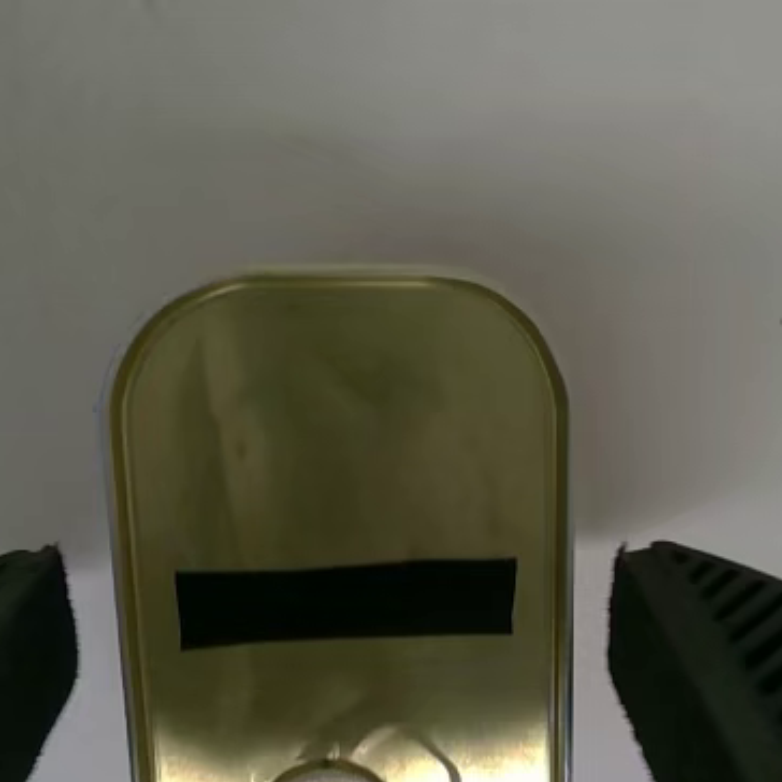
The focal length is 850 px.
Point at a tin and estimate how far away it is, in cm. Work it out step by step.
Pixel: (338, 430)
Opposite edges: (122, 655), (569, 647)
Size in the image = √((569 - 122)² + (655 - 647)²) = 447 px
True size ≈ 5.8 cm
Distance from the camera = focal length · true size / size in the image = 850 · 5.8 / 447 = 11.0 cm
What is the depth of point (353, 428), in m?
0.105
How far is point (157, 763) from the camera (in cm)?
11.1
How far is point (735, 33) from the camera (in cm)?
14.4
